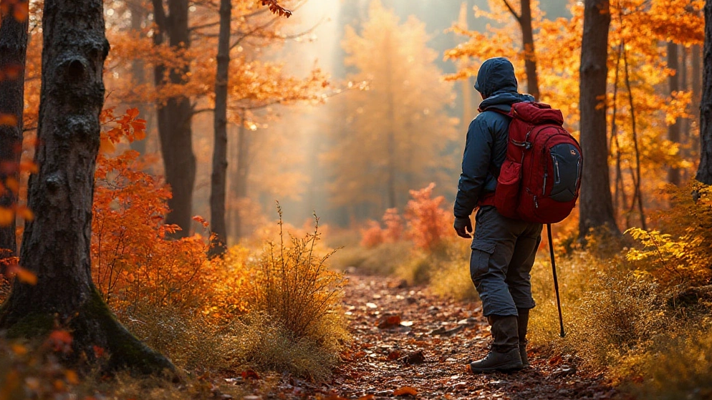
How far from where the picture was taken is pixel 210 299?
6.18m

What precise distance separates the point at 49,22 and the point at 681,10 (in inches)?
409

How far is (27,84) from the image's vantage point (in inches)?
563

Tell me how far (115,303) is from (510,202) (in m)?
3.32

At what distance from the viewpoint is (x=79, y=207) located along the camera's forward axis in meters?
4.05

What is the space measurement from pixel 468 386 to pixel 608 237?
200 inches

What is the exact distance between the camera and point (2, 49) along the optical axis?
6.37m

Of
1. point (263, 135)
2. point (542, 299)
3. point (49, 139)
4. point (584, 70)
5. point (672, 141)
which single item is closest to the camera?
point (49, 139)

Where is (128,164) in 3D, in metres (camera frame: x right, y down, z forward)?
(-2.44, -0.38, 6.72)

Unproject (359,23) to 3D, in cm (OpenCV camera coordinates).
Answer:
(27, -1312, 4738)

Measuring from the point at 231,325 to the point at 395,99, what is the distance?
25.1m

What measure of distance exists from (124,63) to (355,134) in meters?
20.7

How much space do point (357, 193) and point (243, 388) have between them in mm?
28611

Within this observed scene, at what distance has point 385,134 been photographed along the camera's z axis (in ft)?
99.0

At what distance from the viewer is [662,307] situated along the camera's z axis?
5100 mm

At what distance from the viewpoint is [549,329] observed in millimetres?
6061

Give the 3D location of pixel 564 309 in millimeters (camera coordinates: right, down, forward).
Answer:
(2002, 1056, 6277)

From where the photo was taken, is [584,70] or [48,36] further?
[584,70]

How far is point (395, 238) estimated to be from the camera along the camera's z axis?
20.2m

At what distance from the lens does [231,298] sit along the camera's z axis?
20.6 ft

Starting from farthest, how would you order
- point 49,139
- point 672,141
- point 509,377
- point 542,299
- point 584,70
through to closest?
point 672,141 > point 584,70 > point 542,299 > point 509,377 > point 49,139

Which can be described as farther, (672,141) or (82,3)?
(672,141)
